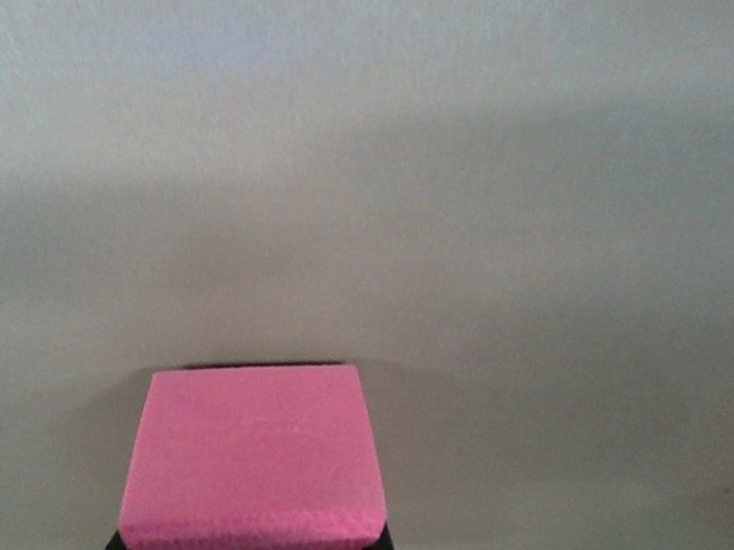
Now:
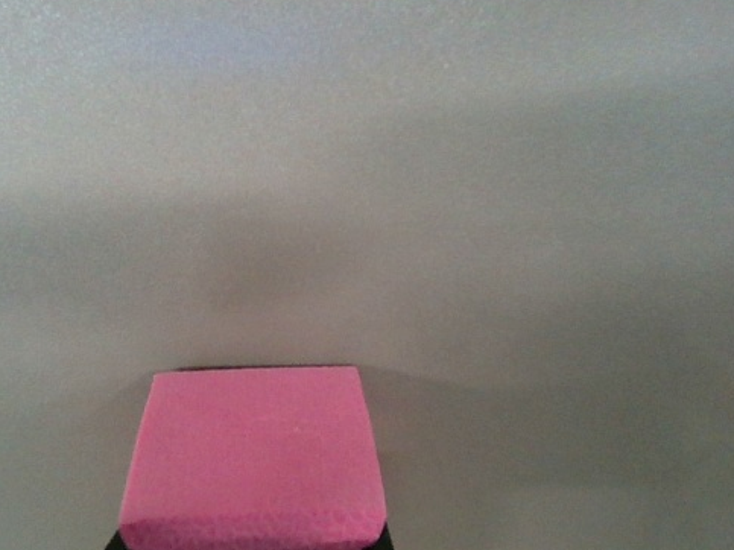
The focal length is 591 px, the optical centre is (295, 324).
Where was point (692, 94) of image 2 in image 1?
[620, 216]
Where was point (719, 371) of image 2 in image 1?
[641, 446]
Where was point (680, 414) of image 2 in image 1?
[606, 482]
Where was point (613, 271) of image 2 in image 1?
[550, 360]
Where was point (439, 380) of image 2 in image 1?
[395, 449]
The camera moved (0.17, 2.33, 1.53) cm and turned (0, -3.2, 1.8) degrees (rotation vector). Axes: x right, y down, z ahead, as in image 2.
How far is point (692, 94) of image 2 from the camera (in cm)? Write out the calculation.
Same point in image 1: (620, 216)
Lens distortion: small
Corrected for the turn = (620, 216) rotated by (0, 3.2, -1.8) degrees = (661, 201)
Parallax in y = 201 - 94 = 107 px
Pixels from centre = 201 - 324 = -123 px
Depth = (focal length * move down - pixels from centre * move ahead) / parallax = (591 * 2.33 - (-123) * 1.53) / 107 = (1377.03 - (-188.19)) / 107 = 1565.22 / 107 = 14.6 cm
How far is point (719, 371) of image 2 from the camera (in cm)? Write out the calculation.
Same point in image 1: (641, 446)
Lens distortion: small
Corrected for the turn = (641, 446) rotated by (0, 3.2, -1.8) degrees = (691, 438)
Parallax in y = 438 - 371 = 67 px
Pixels from centre = 438 - 324 = 114 px
Depth = (focal length * move down - pixels from centre * move ahead) / parallax = (591 * 2.33 - 114 * 1.53) / 67 = (1377.03 - 174.42) / 67 = 1202.61 / 67 = 17.9 cm
